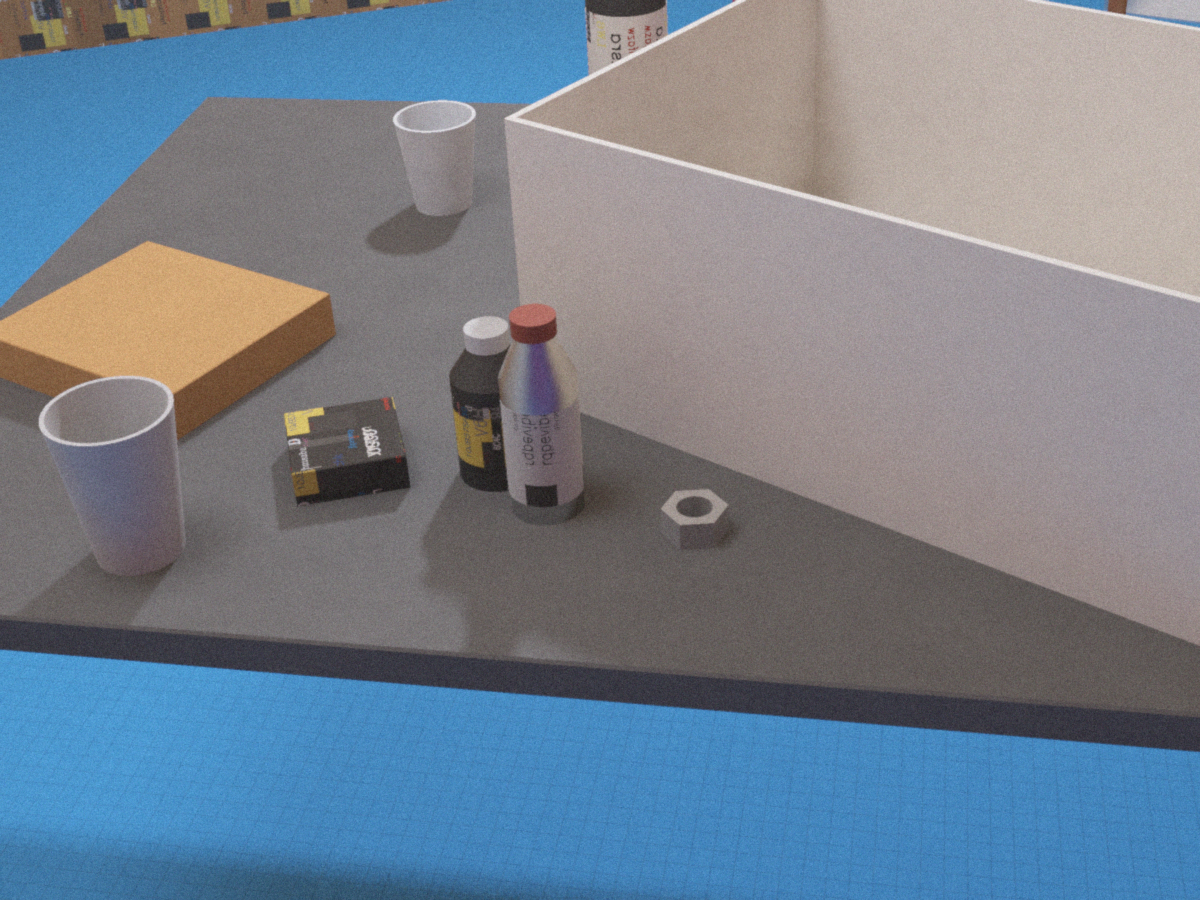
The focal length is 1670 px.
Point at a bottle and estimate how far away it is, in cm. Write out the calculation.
Location: (541, 421)
Edges: (531, 304), (549, 524)
Span in pixels = sqrt((549 - 531)^2 + (524 - 304)^2) = 221 px
Physical span ≈ 15.2 cm
Distance from the camera = focal length * physical span / span in pixels = 1670 * 15.2 / 221 = 114.9 cm
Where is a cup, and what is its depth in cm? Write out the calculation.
Location: (438, 154)
Edges: (434, 101), (434, 215)
Span in pixels = 215 - 101 = 114 px
Physical span ≈ 10.7 cm
Distance from the camera = focal length * physical span / span in pixels = 1670 * 10.7 / 114 = 156.7 cm
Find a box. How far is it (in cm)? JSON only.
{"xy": [166, 330], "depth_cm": 129.6}
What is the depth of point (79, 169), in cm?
353.3
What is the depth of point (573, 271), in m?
1.173
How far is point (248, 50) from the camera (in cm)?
410.1
